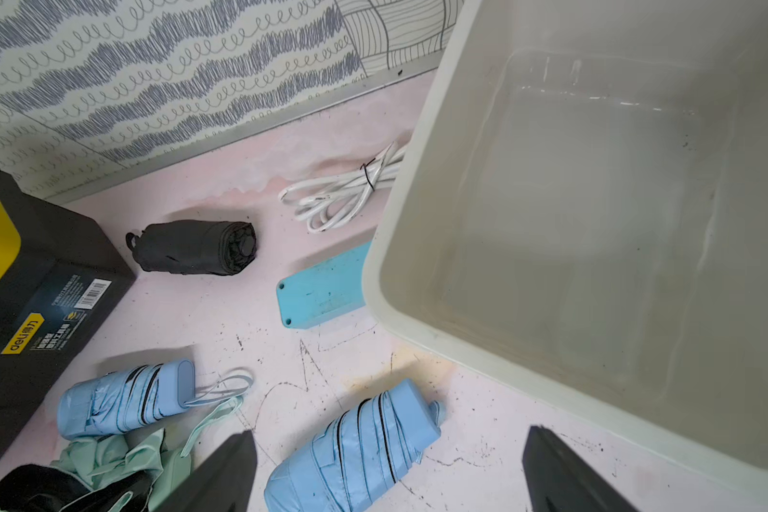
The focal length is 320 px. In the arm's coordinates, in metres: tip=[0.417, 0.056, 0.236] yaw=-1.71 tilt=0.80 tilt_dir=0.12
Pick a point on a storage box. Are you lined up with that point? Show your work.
Storage box: at (379, 282)
Going straight down, the gripper lands at: (449, 399)
Gap right in the image ≈ -0.023 m
Gap up in the image ≈ 0.066 m
Image right, in the arm's axes = (cos(yaw), sin(yaw)) = (cos(-1.71), sin(-1.71)) = (-0.139, -0.990)
Image up, in the arm's axes = (-sin(yaw), cos(yaw)) = (0.990, -0.139)
Move = gap right × image right + gap up × image up = -0.023 × (-0.139, -0.990) + 0.066 × (0.990, -0.139) = (0.069, 0.014) m
Goal = tip + move = (0.417, 0.056) + (0.069, 0.014) = (0.486, 0.070) m
Length of the move = √(0.069² + 0.014²) = 0.070 m
Lined up (within 0.02 m)? 0.070 ≥ 0.02, so no
